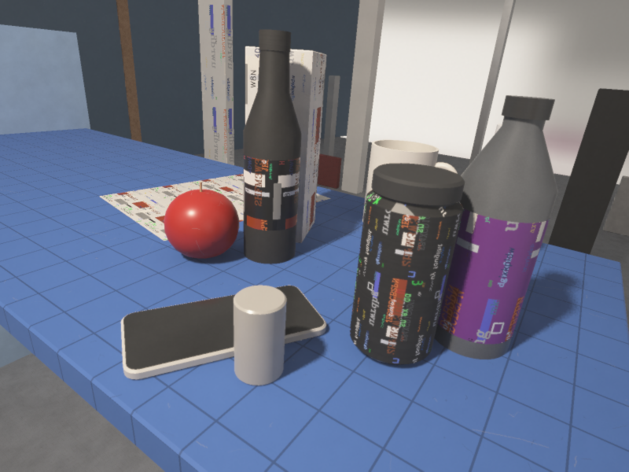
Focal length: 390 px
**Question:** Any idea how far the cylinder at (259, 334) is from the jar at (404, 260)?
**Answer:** Somewhere around 10.5 centimetres.

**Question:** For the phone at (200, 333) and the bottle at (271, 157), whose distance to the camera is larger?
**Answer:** Looks like the bottle.

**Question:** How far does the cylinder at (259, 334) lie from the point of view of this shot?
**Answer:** Maybe 25.1 centimetres.

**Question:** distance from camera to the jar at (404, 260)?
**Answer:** 25.8 centimetres, roughly.

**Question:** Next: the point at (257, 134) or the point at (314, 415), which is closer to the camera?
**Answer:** Closer: the point at (314, 415)

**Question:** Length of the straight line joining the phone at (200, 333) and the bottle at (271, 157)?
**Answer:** I'd say 18.0 centimetres.

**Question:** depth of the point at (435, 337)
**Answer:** That's 32.9 centimetres.

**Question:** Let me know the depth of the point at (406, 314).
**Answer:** The point at (406, 314) sits about 27.3 centimetres away.

